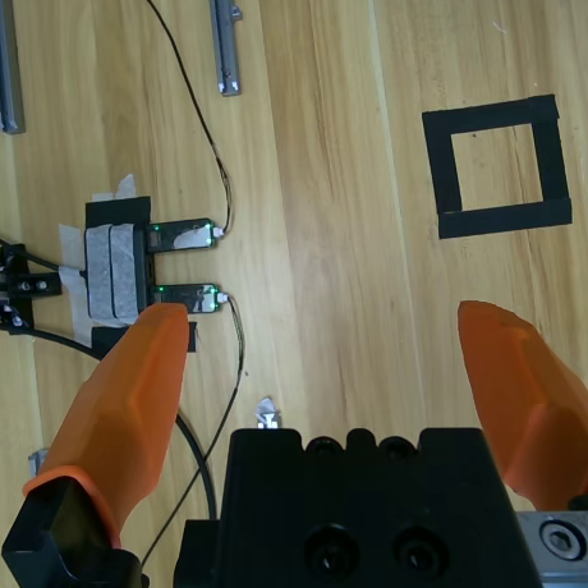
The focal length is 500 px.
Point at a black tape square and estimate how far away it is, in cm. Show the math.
Pixel: (538, 111)
Endpoints: (432, 177), (562, 159)
Size in the image = √((562 − 432)² + (177 − 159)²) = 131 px
Actual size ≈ 10.2 cm
Depth = focal length × actual size / size in the image = 500 × 10.2 / 131 = 38.9 cm
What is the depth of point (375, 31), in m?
0.40
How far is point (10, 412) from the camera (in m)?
0.42
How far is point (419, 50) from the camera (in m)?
0.40
